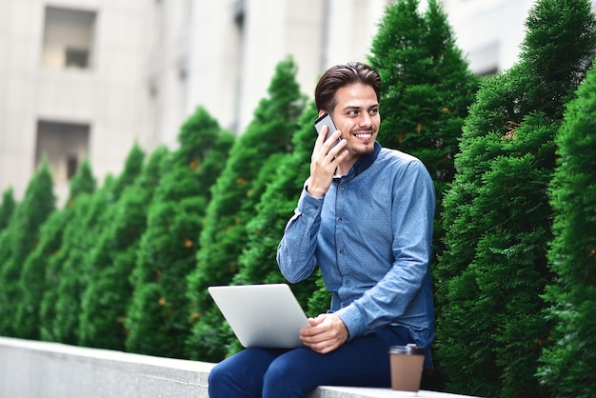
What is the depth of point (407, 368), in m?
4.31
